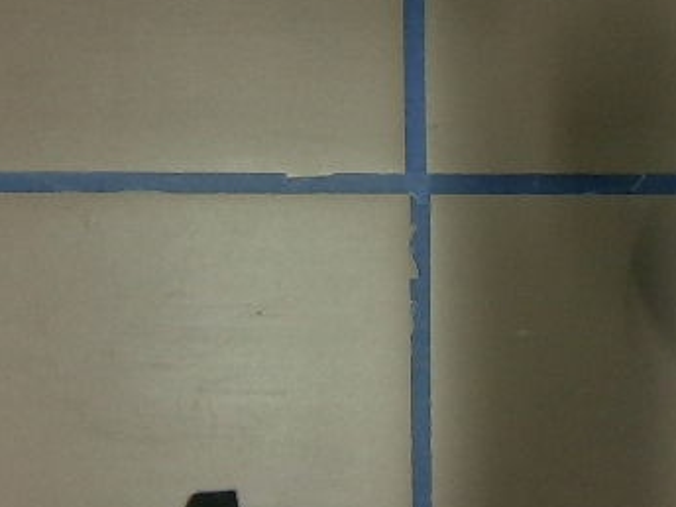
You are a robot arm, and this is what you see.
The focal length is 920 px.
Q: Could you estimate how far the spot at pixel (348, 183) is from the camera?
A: approximately 17.4 inches
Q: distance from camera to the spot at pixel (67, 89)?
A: approximately 17.7 inches
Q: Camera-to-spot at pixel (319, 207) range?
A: approximately 17.6 inches
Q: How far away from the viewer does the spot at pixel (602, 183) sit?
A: approximately 16.8 inches
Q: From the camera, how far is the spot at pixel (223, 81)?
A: approximately 17.3 inches
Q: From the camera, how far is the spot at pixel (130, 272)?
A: approximately 18.5 inches
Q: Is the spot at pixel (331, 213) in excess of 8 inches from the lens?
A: yes
